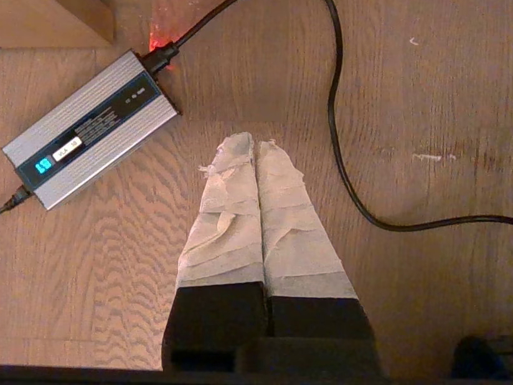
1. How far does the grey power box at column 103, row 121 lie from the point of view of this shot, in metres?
0.508 metres
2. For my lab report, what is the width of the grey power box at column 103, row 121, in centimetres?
10.2 centimetres
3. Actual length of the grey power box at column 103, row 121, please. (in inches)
8.4 inches
